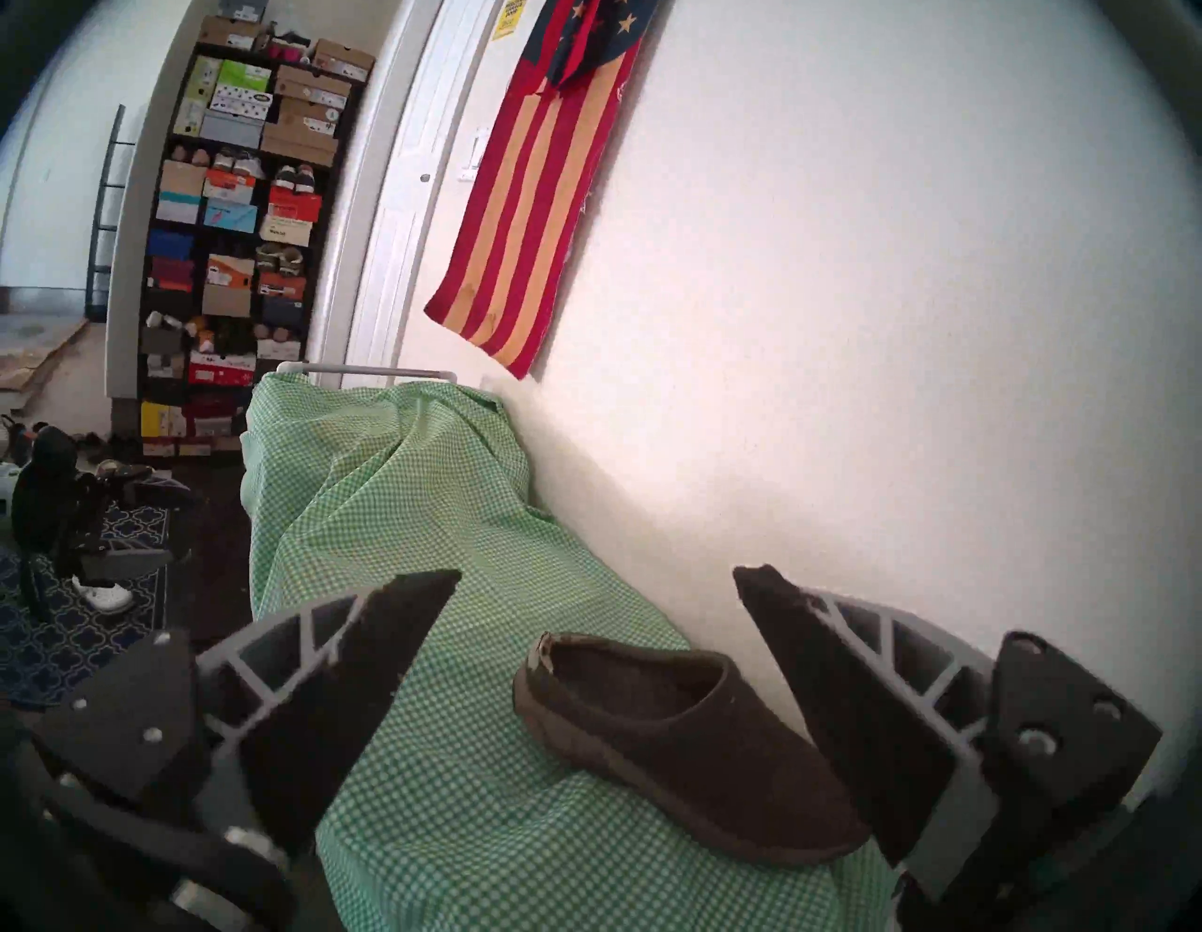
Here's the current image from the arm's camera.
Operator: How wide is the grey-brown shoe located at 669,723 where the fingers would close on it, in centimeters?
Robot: Approx. 9.6 cm.
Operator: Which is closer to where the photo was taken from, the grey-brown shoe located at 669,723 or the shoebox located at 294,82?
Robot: The grey-brown shoe.
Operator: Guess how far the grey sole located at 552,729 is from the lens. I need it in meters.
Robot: Approx. 0.282 m.
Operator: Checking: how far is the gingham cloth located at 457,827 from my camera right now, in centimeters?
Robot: Approx. 22.3 cm.
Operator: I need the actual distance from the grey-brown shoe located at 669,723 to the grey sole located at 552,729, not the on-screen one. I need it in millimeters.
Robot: Approx. 77 mm.
